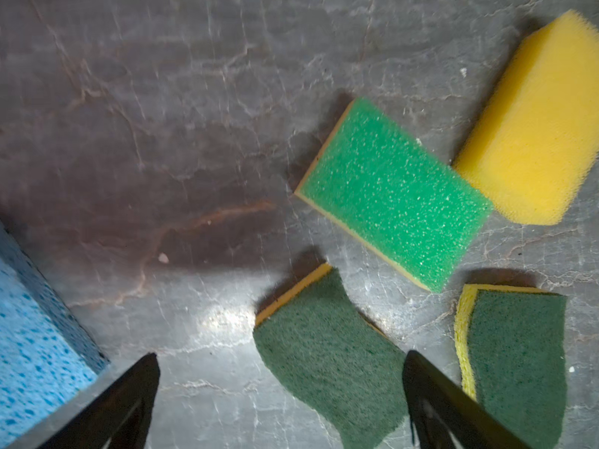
**Question:** What lateral offset separates the yellow sponge at (x=569, y=83) from the gripper's fingertips? [inches] Format: JSON Count left as positive.
**Answer:** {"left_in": -7.2}

**Question:** Can you tell me the distance from the gripper's fingers to the blue sponge at (x=12, y=356)? [inches] Format: JSON
**Answer:** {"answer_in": 6.8}

**Question:** Tell me the sideways offset of the bright green sponge at (x=374, y=183) relative to the end effector. [inches] Format: JSON Count left as positive.
**Answer:** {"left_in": -2.3}

**Question:** What is the up/down distance the TCP must travel in the tool frame to align with the bright green sponge at (x=374, y=183)? [inches] Format: JSON Count down as positive.
**Answer:** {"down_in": -1.5}

**Question:** Could you work out how far sideways the hand must move to line up with the dark green sponge at (x=329, y=357)? [inches] Format: JSON Count left as positive.
**Answer:** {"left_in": -1.2}

**Question:** From the gripper's perspective, how far above or below its aim is the yellow sponge at (x=569, y=83)? [inches] Format: JSON Positive means down.
**Answer:** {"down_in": -3.5}

**Question:** How far ahead of the fingertips, along the approach axis, is the yellow sponge at (x=569, y=83)? [inches] Format: JSON
**Answer:** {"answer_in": 4.6}

**Question:** How far does the hand have to reach forward to get level with the bright green sponge at (x=374, y=183)? [inches] Format: JSON
**Answer:** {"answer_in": 3.5}

